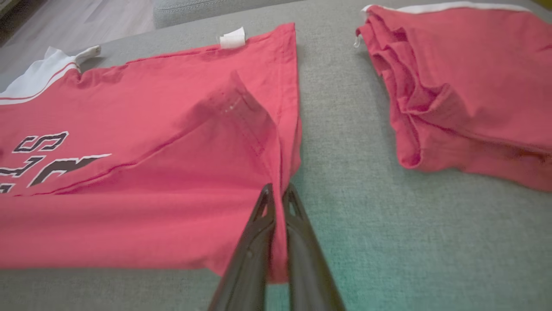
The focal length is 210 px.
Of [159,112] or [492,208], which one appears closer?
[492,208]

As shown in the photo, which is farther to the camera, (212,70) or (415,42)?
(212,70)

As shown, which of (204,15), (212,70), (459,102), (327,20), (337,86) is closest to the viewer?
(459,102)

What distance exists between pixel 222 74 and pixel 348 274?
0.656 feet

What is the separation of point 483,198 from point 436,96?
7.5cm

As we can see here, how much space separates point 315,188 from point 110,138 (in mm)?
183

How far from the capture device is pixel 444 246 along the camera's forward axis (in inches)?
4.95

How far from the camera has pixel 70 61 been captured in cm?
25.5

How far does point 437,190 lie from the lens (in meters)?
0.139

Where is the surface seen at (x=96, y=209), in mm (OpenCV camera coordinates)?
(-126, 26, 145)

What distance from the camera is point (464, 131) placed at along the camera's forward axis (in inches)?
4.79

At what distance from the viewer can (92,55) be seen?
0.920ft

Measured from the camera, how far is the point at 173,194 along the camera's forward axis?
0.471ft

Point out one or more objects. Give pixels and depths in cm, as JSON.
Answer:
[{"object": "folded red cloth", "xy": [465, 87], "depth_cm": 12.3}]

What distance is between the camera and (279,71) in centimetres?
19.4

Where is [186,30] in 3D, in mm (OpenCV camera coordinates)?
(-122, -192, 283)

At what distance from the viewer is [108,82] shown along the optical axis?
0.231 m

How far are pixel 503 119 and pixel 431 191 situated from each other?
0.058 meters
